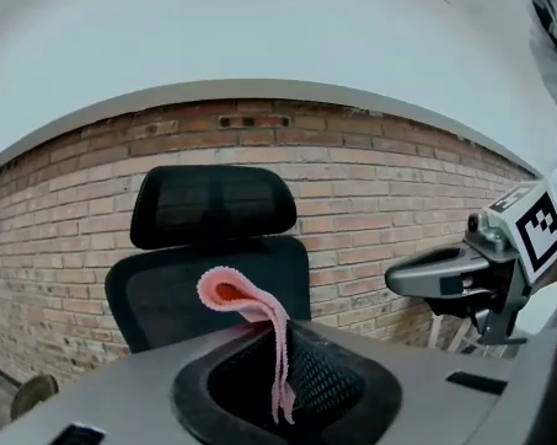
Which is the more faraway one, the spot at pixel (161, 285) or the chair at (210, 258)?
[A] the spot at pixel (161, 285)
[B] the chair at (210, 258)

B

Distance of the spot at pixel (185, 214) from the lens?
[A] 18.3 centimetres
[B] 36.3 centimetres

B

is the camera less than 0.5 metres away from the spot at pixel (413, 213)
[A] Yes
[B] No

B

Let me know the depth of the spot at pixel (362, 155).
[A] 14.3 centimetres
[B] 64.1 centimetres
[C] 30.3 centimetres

B

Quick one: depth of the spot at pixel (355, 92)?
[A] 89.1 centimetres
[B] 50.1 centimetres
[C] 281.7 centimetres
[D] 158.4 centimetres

B

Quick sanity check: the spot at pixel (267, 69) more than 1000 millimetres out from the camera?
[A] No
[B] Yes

A

